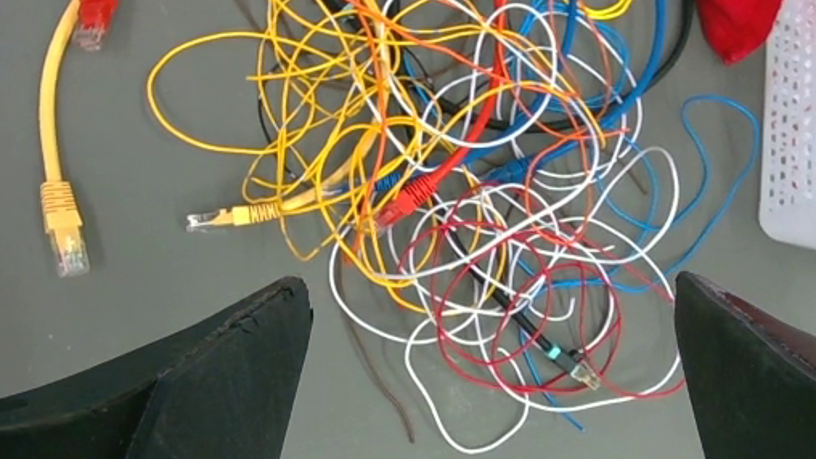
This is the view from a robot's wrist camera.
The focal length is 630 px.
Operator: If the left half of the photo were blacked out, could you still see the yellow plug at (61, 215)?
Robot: No.
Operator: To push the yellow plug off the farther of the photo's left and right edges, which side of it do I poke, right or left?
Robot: Left.
